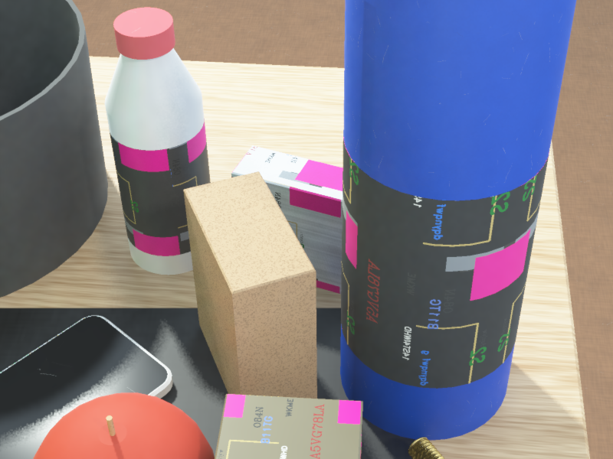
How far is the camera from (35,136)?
54.5 centimetres

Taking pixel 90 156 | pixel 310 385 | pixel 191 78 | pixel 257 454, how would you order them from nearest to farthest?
pixel 257 454 → pixel 310 385 → pixel 191 78 → pixel 90 156

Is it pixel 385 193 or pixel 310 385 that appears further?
pixel 310 385

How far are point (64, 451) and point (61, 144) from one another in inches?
8.12

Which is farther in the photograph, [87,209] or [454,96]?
[87,209]

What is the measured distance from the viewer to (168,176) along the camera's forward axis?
55.3 centimetres

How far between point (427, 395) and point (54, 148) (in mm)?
244

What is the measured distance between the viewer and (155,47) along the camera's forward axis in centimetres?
51.4

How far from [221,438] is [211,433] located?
0.307 feet

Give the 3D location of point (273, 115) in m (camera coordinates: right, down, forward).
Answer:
(-0.024, -0.081, 0.722)

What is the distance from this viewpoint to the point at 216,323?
1.675ft

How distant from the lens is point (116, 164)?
0.563 m

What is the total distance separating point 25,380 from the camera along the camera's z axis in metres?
0.530

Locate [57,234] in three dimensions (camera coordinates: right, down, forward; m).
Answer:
(-0.145, 0.003, 0.593)

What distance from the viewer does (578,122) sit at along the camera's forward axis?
2.126m

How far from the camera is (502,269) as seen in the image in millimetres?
441

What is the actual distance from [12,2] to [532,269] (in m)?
0.367
